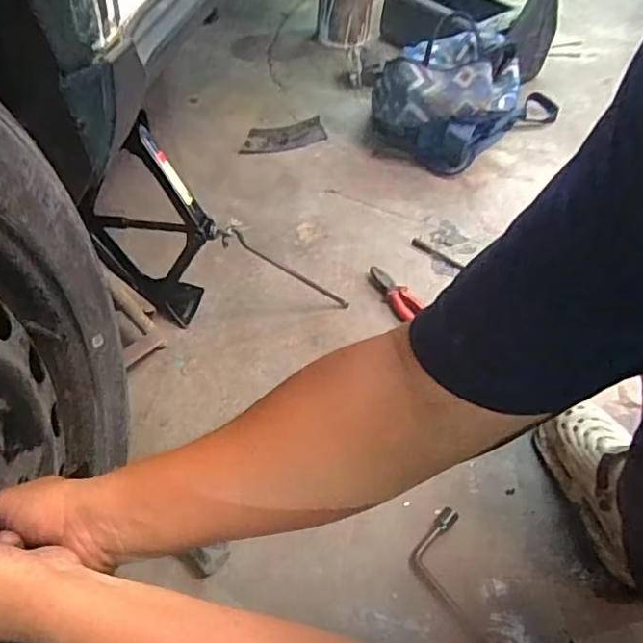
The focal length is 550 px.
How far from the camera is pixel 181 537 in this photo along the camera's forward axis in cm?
35.6

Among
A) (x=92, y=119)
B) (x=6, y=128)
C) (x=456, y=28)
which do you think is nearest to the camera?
(x=6, y=128)

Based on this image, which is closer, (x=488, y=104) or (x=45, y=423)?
(x=45, y=423)

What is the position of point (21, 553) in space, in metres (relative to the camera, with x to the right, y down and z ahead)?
(-0.185, 0.143, 0.300)

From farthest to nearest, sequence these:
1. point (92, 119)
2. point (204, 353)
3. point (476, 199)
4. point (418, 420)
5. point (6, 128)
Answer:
point (476, 199), point (204, 353), point (92, 119), point (6, 128), point (418, 420)

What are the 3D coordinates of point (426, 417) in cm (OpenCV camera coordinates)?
(6.3, 6.2, 34.2)

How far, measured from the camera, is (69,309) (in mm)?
552

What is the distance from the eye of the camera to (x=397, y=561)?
742 mm

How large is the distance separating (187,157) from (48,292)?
37.27 inches

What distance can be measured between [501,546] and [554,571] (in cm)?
7.4

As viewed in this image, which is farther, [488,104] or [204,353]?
[488,104]

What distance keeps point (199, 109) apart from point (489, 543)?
1.30 meters

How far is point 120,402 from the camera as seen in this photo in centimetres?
63.9

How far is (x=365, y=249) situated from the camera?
1208 millimetres

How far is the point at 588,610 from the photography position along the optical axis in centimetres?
71.6

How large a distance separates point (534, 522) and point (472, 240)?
632mm

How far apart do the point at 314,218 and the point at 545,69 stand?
87.8cm

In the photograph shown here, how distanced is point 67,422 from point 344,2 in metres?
1.51

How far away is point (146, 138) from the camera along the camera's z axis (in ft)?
2.79

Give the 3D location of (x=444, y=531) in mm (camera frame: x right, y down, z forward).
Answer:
(177, 311, 779)

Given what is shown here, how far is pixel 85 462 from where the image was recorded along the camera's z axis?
0.60 m

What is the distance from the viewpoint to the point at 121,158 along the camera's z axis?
3.944 ft

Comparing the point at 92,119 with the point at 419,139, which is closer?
the point at 92,119
